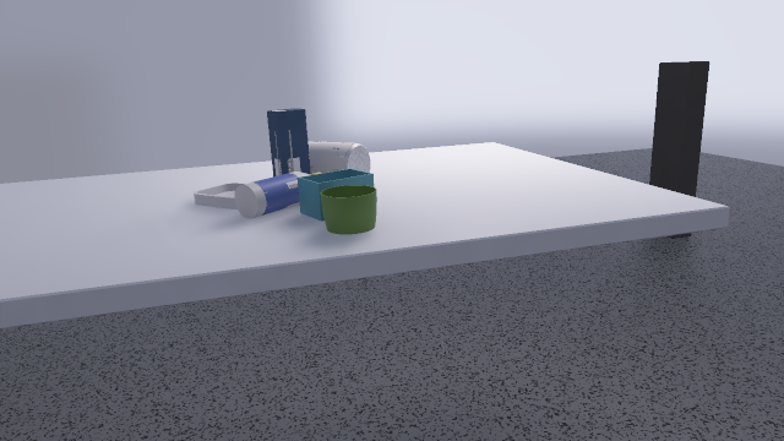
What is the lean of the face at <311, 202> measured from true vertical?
about 0°

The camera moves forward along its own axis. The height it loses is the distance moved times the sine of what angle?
about 16°

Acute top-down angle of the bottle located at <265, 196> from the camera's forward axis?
about 37°

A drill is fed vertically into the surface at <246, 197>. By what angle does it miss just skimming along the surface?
about 0°

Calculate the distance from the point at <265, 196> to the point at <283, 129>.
about 5.8 inches

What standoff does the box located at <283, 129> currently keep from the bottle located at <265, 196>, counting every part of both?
about 0.8 inches

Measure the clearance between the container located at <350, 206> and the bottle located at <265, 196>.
about 3.9 inches

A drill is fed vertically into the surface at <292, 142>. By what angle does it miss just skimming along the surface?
about 0°

